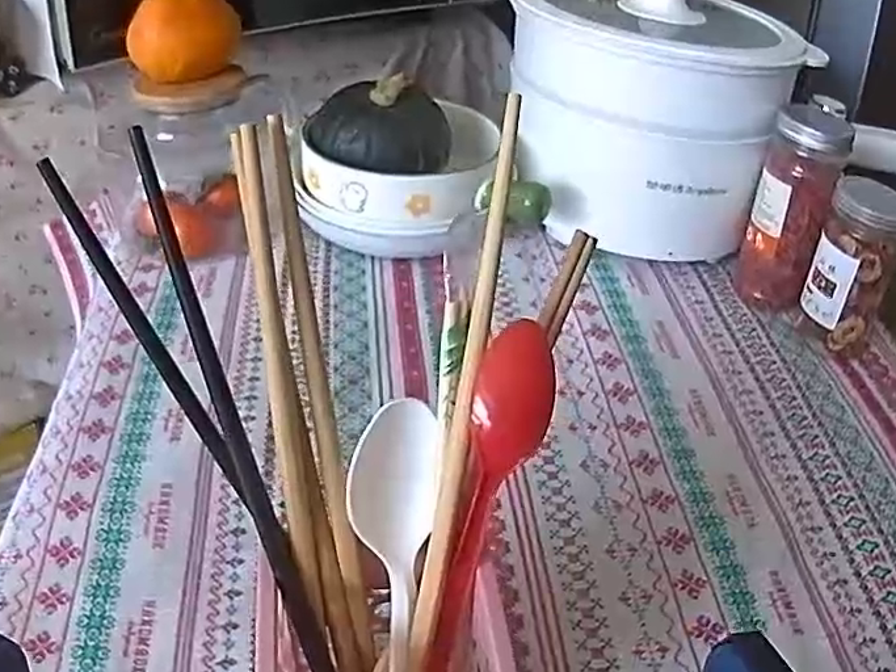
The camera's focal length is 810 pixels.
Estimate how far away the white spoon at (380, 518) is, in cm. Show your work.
Actual size ~ 2.8 cm
Opposite edges: (348, 515), (431, 525)
Size in the image = sqrt((431 - 348)**2 + (525 - 515)**2) = 84 px
Distance = focal length * actual size / size in the image = 810 * 2.8 / 84 = 27.0 cm
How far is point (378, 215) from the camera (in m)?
0.552
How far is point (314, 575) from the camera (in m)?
0.265
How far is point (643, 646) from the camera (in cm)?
34.9
